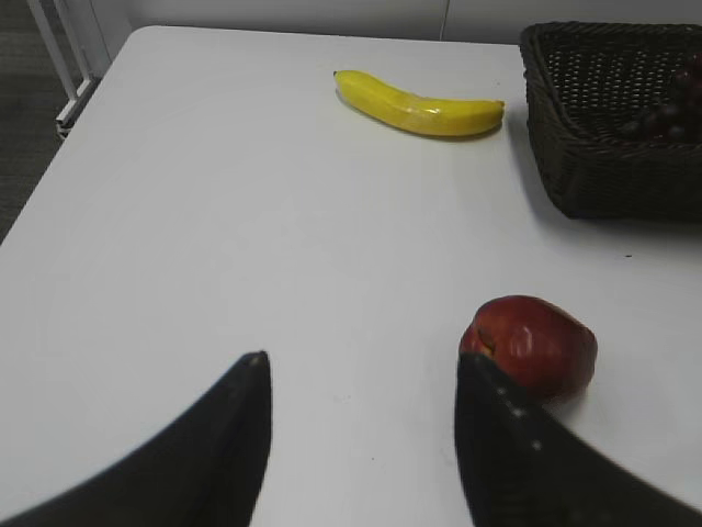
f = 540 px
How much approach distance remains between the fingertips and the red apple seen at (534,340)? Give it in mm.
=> about 182 mm
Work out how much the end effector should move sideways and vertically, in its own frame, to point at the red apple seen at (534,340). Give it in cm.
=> right by 11 cm; down by 9 cm
